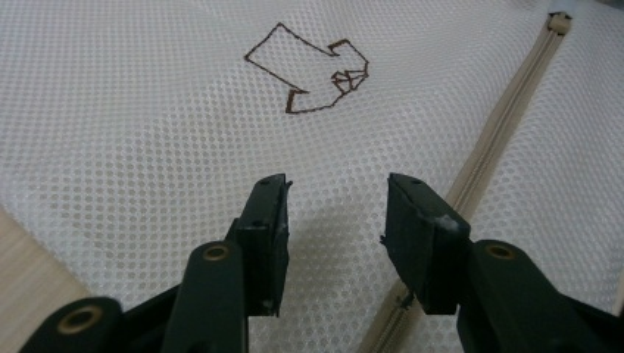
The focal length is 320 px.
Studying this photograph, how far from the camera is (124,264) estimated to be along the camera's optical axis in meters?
0.132

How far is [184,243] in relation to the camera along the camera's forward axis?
0.451ft

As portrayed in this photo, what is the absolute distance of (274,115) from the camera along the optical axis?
171 millimetres

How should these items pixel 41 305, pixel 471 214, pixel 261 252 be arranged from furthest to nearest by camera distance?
pixel 471 214, pixel 41 305, pixel 261 252

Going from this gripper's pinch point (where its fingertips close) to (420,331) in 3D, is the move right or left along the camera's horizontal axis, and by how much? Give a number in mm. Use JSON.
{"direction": "right", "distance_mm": 31}

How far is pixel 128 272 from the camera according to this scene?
0.427 ft

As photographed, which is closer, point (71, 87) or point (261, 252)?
point (261, 252)

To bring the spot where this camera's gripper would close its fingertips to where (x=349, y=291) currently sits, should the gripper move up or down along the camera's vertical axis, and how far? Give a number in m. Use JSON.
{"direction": "down", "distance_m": 0.039}

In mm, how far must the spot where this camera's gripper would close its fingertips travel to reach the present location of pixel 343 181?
36

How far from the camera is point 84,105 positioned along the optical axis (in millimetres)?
162

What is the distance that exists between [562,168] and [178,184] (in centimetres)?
18.7

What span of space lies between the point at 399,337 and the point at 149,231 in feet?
0.369

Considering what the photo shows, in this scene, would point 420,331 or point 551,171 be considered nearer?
point 420,331

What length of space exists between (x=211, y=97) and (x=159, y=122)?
0.029 meters

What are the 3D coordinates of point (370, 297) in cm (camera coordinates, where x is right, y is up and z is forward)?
(2.3, -4.9, 12.8)

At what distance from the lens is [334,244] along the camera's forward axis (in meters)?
0.138

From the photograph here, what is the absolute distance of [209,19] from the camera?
0.198 m

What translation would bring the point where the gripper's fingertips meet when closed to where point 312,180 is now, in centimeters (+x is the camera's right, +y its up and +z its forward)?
(-0.9, 0.6, 3.8)

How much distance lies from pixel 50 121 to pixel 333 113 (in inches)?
5.58

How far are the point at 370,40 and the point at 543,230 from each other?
0.141 metres

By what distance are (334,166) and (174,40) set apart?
0.124 metres

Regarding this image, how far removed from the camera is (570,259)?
0.140m

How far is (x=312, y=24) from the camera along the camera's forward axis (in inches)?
7.75

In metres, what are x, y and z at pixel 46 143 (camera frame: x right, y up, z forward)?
(-0.127, 0.016, 0.151)

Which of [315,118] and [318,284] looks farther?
[315,118]

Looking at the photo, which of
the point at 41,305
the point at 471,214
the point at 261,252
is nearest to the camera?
the point at 261,252

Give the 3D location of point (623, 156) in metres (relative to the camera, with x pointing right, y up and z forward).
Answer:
(0.161, 0.010, 0.164)
